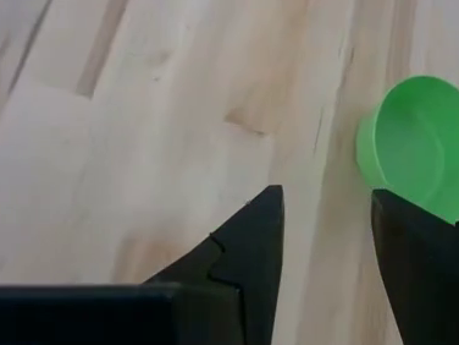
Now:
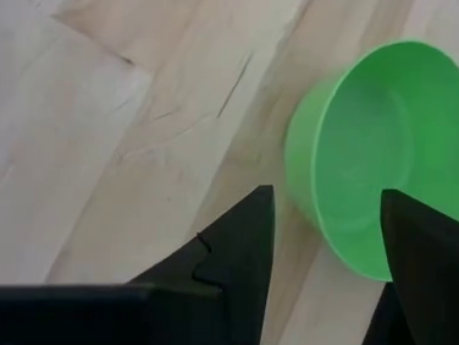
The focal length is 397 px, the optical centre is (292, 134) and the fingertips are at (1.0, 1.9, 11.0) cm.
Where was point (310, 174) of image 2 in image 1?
[381, 177]
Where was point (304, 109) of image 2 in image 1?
[362, 135]
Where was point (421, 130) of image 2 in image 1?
[443, 133]
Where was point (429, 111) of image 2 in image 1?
[443, 120]
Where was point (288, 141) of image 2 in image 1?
[358, 157]
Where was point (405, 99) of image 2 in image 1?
[427, 117]
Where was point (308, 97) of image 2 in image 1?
[362, 128]
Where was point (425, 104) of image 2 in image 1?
[439, 115]
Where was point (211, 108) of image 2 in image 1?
[308, 148]
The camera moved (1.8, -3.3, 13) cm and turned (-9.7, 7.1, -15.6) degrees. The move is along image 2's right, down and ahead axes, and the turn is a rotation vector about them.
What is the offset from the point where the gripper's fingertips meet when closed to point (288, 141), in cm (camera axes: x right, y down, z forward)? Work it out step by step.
Match in image 1: (358, 157)
Lens distortion: small
With the camera's turn undone = (358, 157) rotated by (9.7, -7.1, 15.6) degrees = (309, 101)
Parallax in y = 101 − 141 = -40 px
Pixels from centre = 101 − 134 = -33 px
Depth = (focal length × move down − pixels from centre × move ahead) ÷ parallax = (397 × (-3.3) − (-33) × 13) ÷ (-40) = (-1310.1 − (-429)) ÷ (-40) = -881.1 ÷ (-40) = 22.0 cm
Right of the camera = (x − centre x) × depth ÷ focal length = (288 − 292) × 22.0 ÷ 397 = -0.2 cm
Down from the camera = (y − centre y) × depth ÷ focal length = (141 − 134) × 22.0 ÷ 397 = 0.4 cm
Offset = (right, down, depth) − fingertips = (-0.2, 0.4, 22.0) − (1.0, 1.9, 11.0) = (-1.2, -1.5, 11.0) cm
Between the fingers? no
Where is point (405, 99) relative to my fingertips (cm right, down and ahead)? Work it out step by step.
Match in image 1: (427, 117)
Lens distortion: small
With the camera's turn undone = (427, 117) rotated by (9.7, -7.1, 15.6) degrees = (385, 81)
Parallax in x = 385 − 405 = -20 px
Pixels from centre = 385 − 292 = 93 px
Depth = (focal length × move right − pixels from centre × move ahead) ÷ parallax = (397 × 1.8 − 93 × 13) ÷ (-20) = (714.6 − 1209) ÷ (-20) = -494.4 ÷ (-20) = 24.7 cm
Right of the camera = (x − centre x) × depth ÷ focal length = (405 − 292) × 24.7 ÷ 397 = 7.0 cm
Down from the camera = (y − centre y) × depth ÷ focal length = (99 − 134) × 24.7 ÷ 397 = -2.2 cm
Offset = (right, down, depth) − fingertips = (7.0, -2.2, 24.7) − (1.0, 1.9, 11.0) = (6.0, -4.1, 13.7) cm
Between the fingers? no
